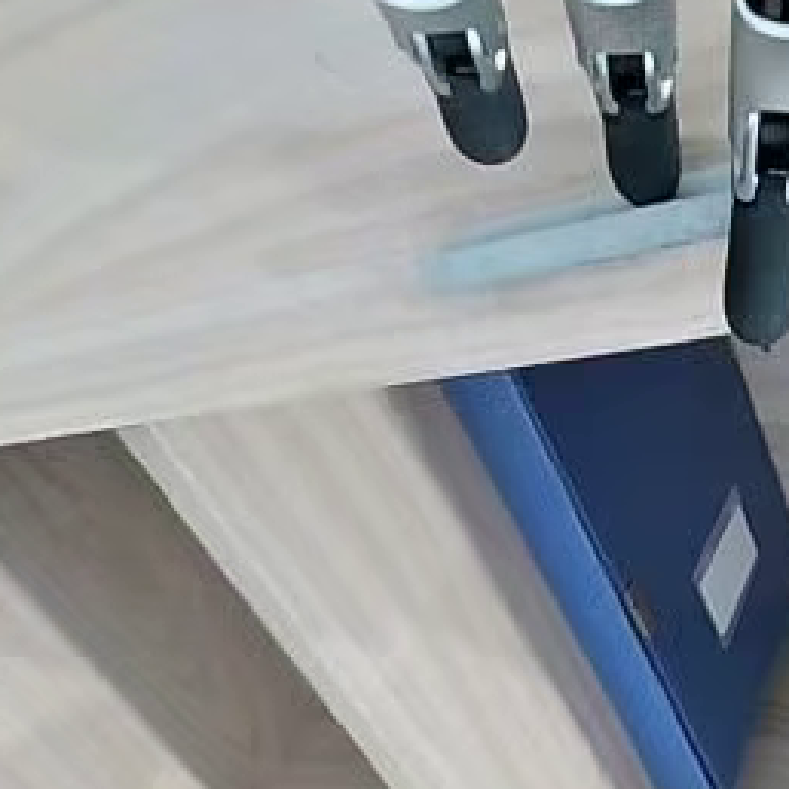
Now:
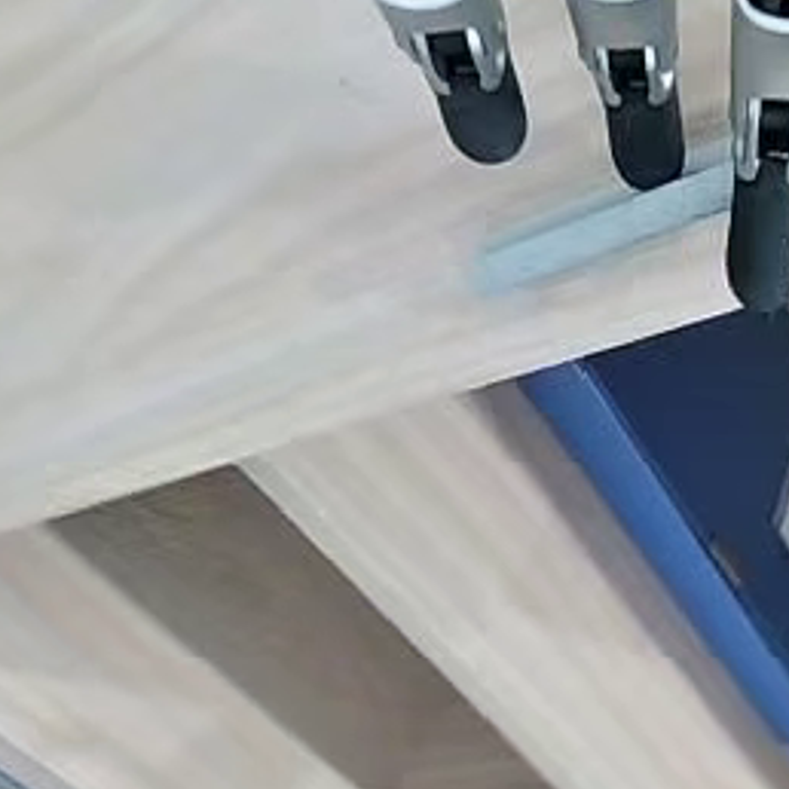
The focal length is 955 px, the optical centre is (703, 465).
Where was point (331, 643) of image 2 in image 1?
[214, 640]
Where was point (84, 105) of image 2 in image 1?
[38, 38]
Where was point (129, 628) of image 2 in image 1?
out of view
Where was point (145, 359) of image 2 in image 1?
[59, 312]
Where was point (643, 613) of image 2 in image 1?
[548, 652]
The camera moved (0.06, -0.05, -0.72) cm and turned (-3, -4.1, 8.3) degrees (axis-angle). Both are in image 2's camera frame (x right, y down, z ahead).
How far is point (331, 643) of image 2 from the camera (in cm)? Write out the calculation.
In image 1: (214, 640)
Lens distortion: small
Without the rotation = (214, 640) rotated by (3, 4.1, -8.3) degrees = (327, 645)
Parallax in x = 327 - 331 = -4 px, too small to triangulate
Depth by eye ~ 77.9 cm
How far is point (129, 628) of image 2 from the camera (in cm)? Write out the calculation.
In image 1: out of view, so can't triangulate
Depth by eye ~ 65.0 cm
